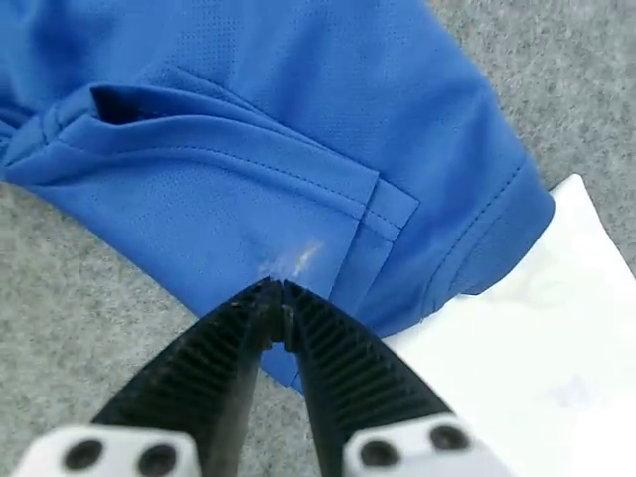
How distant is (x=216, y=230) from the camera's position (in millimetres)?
160

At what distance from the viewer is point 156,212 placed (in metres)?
0.16

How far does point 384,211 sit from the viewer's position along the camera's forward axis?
15.7 centimetres

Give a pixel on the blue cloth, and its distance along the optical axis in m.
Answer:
(298,129), 0.158 m

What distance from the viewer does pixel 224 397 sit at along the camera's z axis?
0.09m

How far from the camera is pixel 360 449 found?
75mm

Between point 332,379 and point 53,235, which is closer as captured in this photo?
point 332,379

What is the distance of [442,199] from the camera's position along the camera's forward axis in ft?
0.50

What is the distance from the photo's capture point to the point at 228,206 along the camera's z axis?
159mm

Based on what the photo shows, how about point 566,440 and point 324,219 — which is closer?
point 324,219

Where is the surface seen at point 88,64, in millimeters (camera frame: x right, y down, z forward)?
(-74, -56, 151)

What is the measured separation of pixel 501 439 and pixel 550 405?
0.090ft

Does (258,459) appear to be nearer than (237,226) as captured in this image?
No

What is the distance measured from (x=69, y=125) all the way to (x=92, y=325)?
85 mm

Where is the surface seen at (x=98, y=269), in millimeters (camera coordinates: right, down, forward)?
(-84, 15, 178)

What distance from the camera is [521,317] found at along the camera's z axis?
0.635 feet

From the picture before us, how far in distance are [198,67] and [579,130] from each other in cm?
15.3

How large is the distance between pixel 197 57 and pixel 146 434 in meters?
0.12
